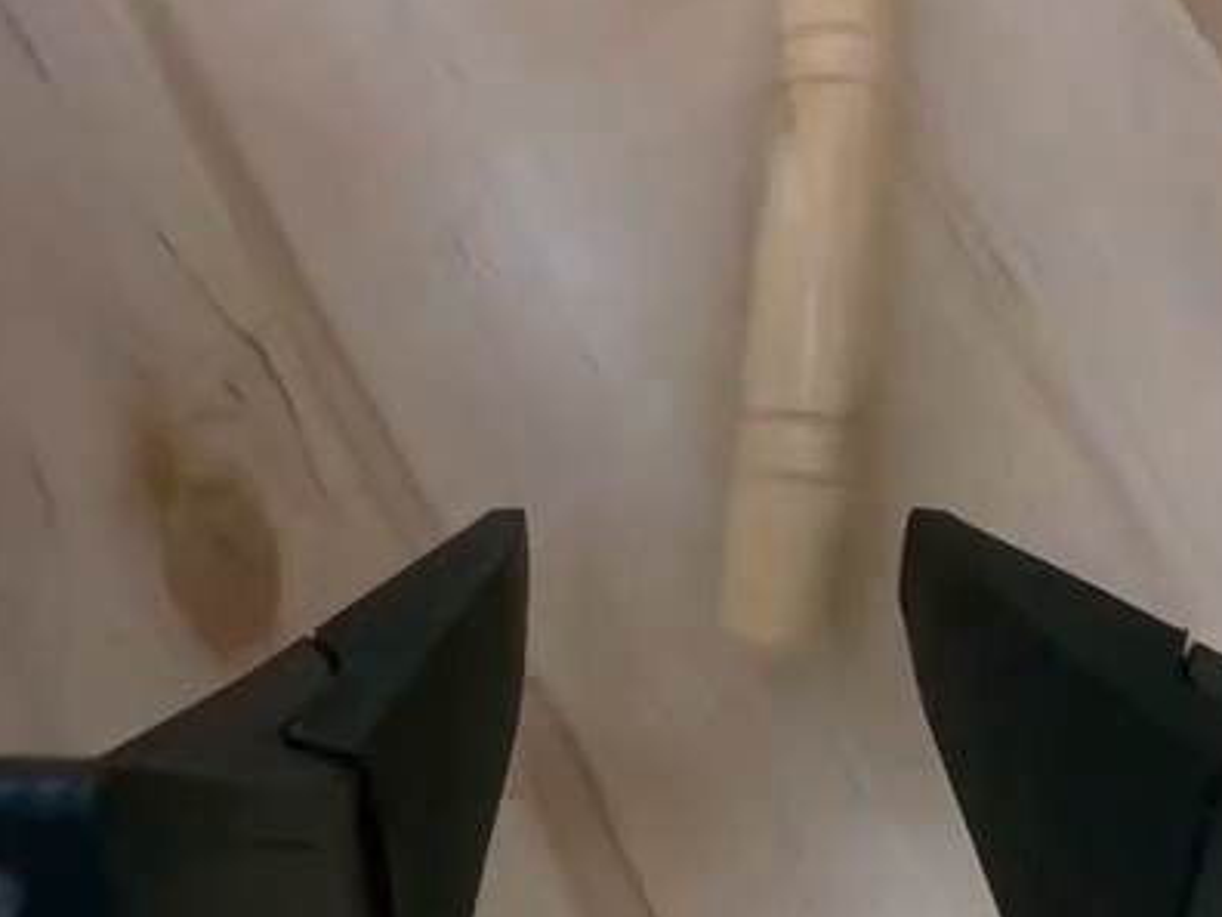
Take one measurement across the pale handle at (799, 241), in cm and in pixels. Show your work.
True size ≈ 1.6 cm
Edges: (757, 237), (874, 249)
Size in pixels = √((874 − 757)² + (249 − 237)²) = 118 px
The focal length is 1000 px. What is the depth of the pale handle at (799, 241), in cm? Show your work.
Distance = focal length × true size / size in pixels = 1000 × 1.6 / 118 = 13.6 cm
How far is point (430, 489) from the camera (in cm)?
13.9
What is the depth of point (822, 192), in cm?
13.8
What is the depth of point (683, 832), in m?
0.131
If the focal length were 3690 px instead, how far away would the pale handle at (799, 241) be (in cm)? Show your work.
Distance = focal length × true size / size in pixels = 3690 × 1.6 / 118 = 50.0 cm
